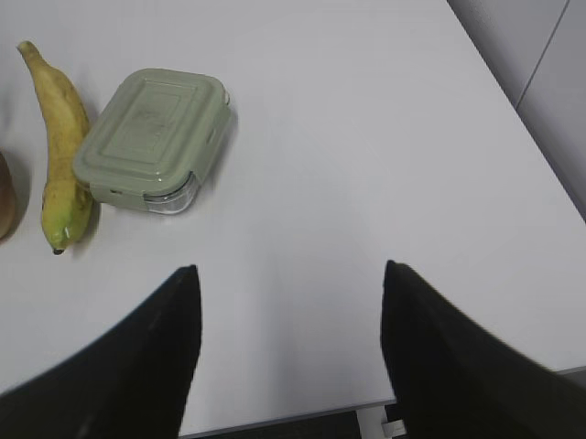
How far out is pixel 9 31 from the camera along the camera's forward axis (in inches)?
22.36

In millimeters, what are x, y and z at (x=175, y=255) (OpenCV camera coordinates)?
(-101, 45, 380)

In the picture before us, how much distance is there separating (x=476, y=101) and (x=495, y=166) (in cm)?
8.8

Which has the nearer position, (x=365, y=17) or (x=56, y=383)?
(x=56, y=383)

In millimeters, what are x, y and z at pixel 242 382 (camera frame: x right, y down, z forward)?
(-38, 128, 321)

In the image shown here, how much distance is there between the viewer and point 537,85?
470 mm

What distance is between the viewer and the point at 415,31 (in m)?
0.541

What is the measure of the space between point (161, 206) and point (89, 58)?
0.896ft

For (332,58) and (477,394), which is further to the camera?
(332,58)

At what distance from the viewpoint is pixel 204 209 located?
0.406 metres

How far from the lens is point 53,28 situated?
1.864ft

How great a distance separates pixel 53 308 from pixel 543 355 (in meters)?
0.371

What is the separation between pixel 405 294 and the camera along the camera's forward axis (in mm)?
100

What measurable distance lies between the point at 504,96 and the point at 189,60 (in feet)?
1.147

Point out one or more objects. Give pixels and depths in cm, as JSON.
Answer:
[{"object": "lunch box", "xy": [151, 136], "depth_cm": 37.7}]

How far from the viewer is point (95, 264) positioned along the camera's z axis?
14.89 inches

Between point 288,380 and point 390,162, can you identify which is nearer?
point 288,380

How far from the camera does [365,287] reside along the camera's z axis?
35.8 centimetres
